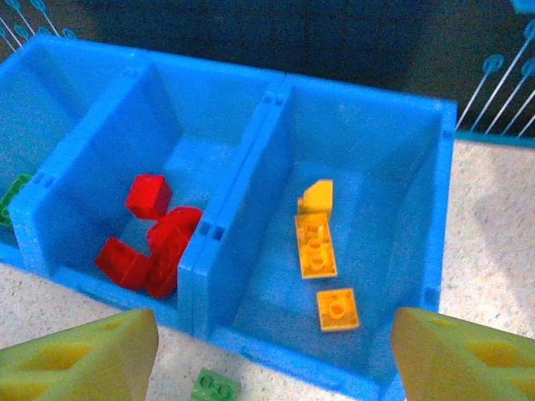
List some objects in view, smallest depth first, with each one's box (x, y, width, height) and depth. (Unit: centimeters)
1. blue plastic bin: [0, 38, 456, 363]; 26.9 cm
2. orange toy brick: [317, 288, 42, 44]; 28.4 cm
3. red toy brick: [94, 236, 59, 55]; 28.9 cm
4. red toy brick: [145, 228, 43, 70]; 30.0 cm
5. orange toy brick: [295, 213, 43, 66]; 30.6 cm
6. red toy brick: [146, 206, 56, 47]; 32.4 cm
7. orange toy brick: [298, 180, 35, 37]; 32.6 cm
8. red toy brick: [125, 174, 47, 46]; 34.1 cm
9. green toy brick: [0, 174, 33, 54]; 37.7 cm
10. blue plastic bin: [0, 41, 132, 225]; 39.2 cm

